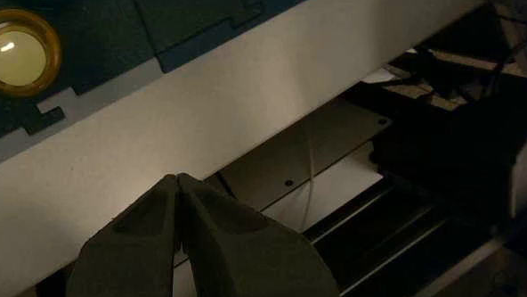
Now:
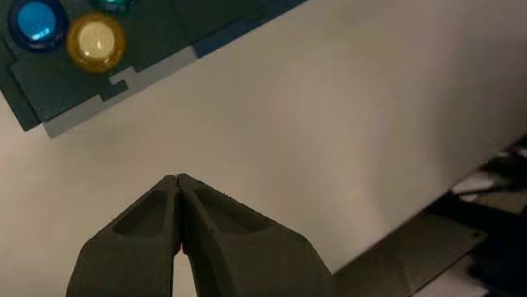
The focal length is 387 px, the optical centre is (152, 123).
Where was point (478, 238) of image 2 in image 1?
[383, 125]
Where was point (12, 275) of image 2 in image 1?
out of view
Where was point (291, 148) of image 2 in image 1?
hidden
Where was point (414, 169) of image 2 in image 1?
[345, 43]
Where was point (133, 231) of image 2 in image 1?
on the gripper
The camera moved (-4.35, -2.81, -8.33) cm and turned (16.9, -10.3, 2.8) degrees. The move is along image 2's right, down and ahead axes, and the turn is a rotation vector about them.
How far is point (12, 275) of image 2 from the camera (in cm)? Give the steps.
In image 1: out of view, so can't triangulate
Depth ≈ 31.0 cm
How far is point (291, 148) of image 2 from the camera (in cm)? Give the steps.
In image 1: hidden, so can't triangulate
Depth ≈ 34.3 cm
